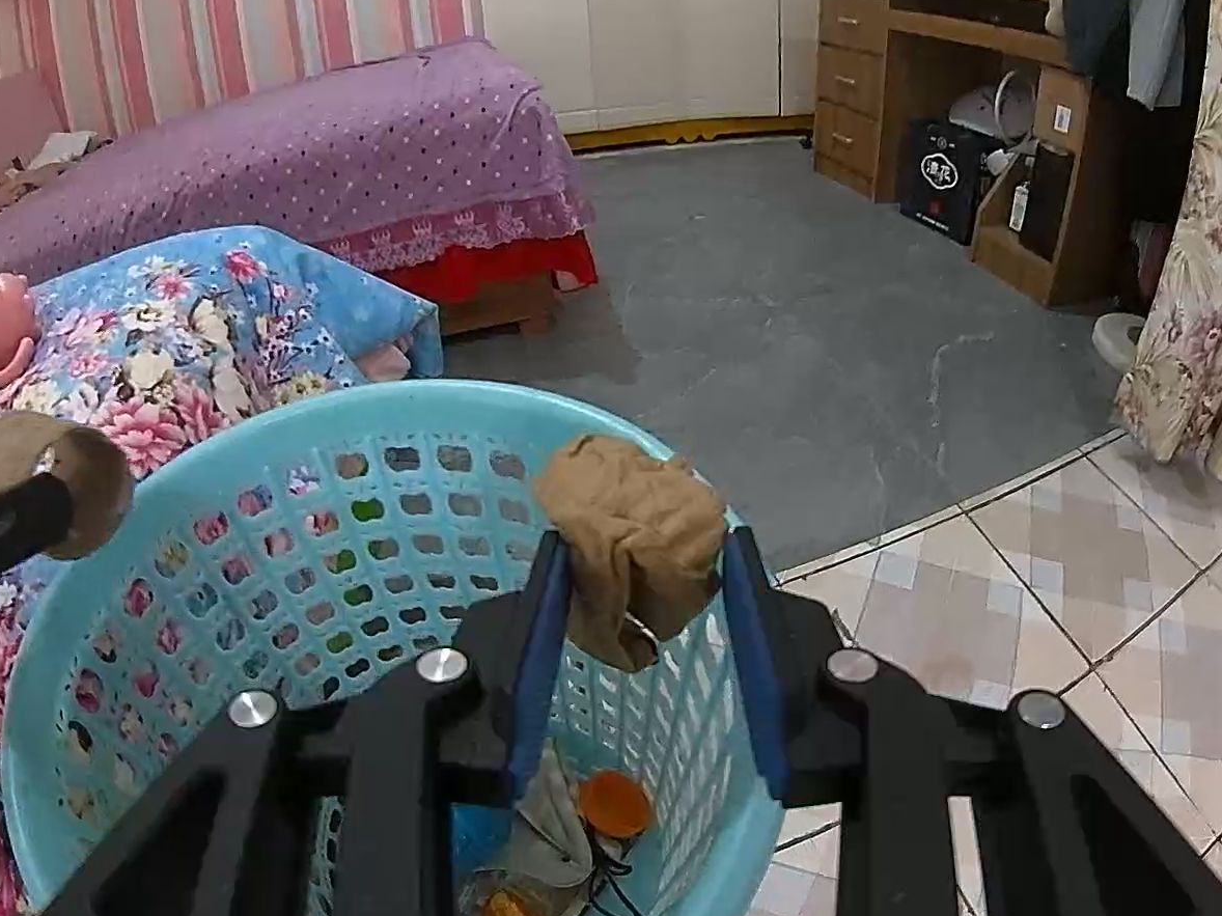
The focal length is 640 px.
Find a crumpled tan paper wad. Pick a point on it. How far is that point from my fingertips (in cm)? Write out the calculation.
Where the fingertips would meet: at (647, 555), depth: about 12.9 cm
Crumpled tan paper wad: at (634, 539), depth: about 11.7 cm
Ahead = object depth - fingertip depth = 11.7 - 12.9 = -1.2 cm
Right of the fingertips: about -0.3 cm
Down from the fingertips: about -0.6 cm
Straight-line distance = sqrt(ahead^2 + right^2 + down^2) = sqrt((-1.2)^2 + (-0.3)^2 + (-0.6)^2) = 1.4 cm
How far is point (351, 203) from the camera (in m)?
0.952
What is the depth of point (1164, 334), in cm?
71.8
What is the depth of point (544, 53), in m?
2.147
